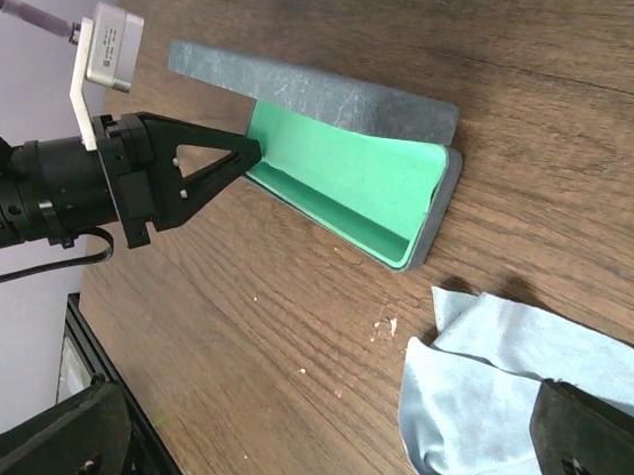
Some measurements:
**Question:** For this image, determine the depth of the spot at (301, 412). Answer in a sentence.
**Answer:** The spot at (301, 412) lies at roughly 11.9 in from the camera.

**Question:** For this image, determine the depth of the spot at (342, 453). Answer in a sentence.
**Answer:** The spot at (342, 453) lies at roughly 10.8 in from the camera.

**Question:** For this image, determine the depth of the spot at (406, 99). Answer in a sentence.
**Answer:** The spot at (406, 99) lies at roughly 6.4 in from the camera.

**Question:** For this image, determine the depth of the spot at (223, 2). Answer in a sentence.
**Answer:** The spot at (223, 2) lies at roughly 14.6 in from the camera.

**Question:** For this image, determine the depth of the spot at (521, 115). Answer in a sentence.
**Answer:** The spot at (521, 115) lies at roughly 7.7 in from the camera.

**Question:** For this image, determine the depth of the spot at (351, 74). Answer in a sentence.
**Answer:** The spot at (351, 74) lies at roughly 10.6 in from the camera.

